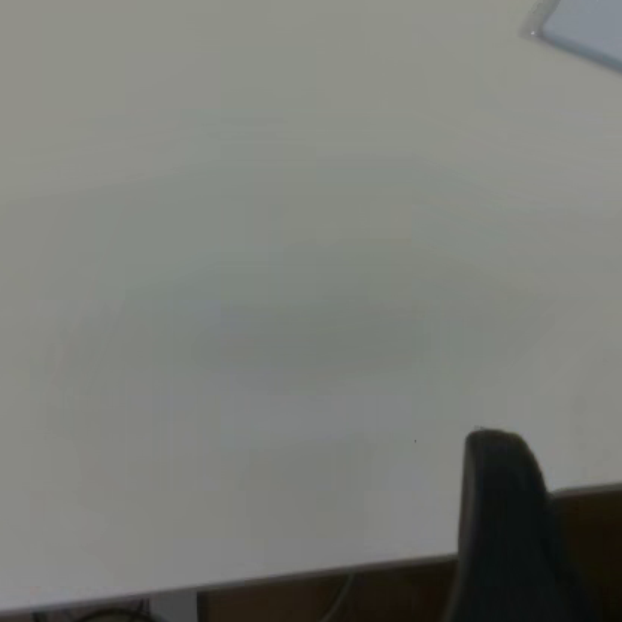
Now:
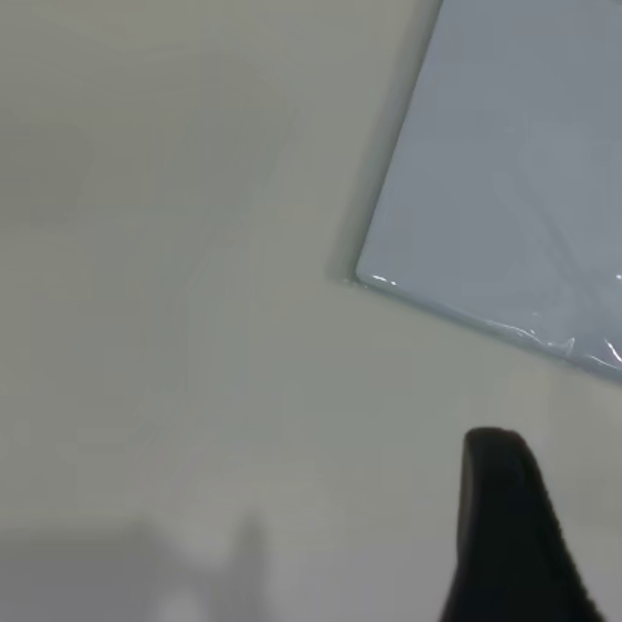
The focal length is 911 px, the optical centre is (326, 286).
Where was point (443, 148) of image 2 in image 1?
out of view
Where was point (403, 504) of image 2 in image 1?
[557, 185]
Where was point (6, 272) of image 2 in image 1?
[292, 6]
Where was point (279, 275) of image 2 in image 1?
[484, 26]
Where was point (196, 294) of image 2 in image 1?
[419, 32]
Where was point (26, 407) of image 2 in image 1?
[291, 85]
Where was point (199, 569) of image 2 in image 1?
[392, 199]
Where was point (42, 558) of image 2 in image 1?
[287, 174]
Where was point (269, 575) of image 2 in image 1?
[443, 212]
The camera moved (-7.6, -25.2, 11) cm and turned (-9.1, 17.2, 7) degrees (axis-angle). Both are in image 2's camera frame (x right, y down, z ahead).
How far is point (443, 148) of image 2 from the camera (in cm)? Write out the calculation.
Match in image 1: out of view, so can't triangulate
Depth by eye ≈ 46.7 cm
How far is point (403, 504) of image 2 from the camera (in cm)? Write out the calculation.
Match in image 1: (557, 185)
Lens distortion: small
Without the rotation = (557, 185) rotated by (9.1, -17.2, -7) degrees = (259, 28)
Parallax in y = 28 - 504 = -476 px
Pixels from centre = 28 - 286 = -258 px
Depth = (focal length × move down - pixels from centre × move ahead) / parallax = (911 × (-25.2) - (-258) × 11) / (-476) = (-22957.2 - (-2838)) / (-476) = -20119.2 / (-476) = 42.3 cm
